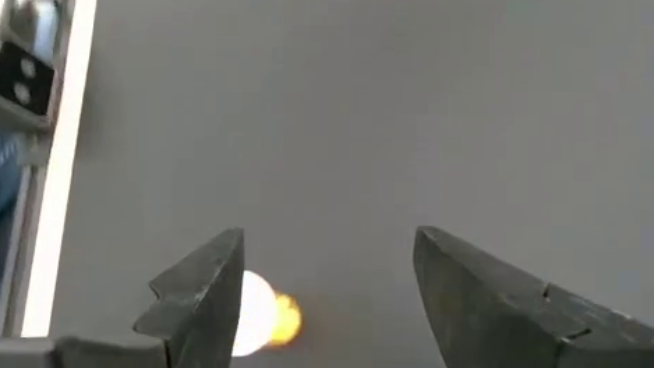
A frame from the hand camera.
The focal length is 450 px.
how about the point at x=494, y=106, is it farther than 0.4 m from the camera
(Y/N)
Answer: N.
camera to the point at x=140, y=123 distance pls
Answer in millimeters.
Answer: 259 mm.
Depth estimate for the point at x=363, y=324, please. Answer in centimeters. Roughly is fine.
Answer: 21 cm.
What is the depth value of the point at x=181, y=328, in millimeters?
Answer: 60 mm.
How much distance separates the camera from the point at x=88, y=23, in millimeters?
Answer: 290 mm.
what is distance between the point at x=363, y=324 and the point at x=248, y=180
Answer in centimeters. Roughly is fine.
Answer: 9 cm.
